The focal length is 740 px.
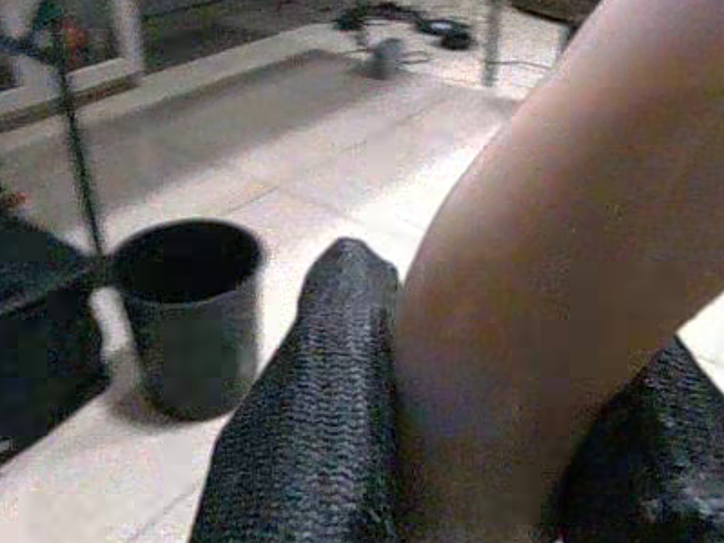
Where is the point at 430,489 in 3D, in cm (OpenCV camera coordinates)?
(0.7, 2.1, 7.2)

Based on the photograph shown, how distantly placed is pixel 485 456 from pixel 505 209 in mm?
23

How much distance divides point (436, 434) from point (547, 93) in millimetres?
32

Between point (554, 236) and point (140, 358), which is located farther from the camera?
point (140, 358)

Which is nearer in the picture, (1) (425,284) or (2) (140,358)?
(1) (425,284)

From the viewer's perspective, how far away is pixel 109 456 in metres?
1.072

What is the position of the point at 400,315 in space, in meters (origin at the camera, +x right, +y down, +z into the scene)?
(0.004, 0.004, 0.074)

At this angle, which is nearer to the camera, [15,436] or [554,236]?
[554,236]

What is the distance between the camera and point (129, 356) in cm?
125.3

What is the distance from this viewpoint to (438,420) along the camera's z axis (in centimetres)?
6.9

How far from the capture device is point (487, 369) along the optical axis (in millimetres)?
64

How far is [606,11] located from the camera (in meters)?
0.061

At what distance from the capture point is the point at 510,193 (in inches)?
2.40

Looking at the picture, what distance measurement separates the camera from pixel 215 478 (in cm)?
6.4

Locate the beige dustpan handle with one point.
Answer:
(668, 160)

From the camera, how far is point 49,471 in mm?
1052
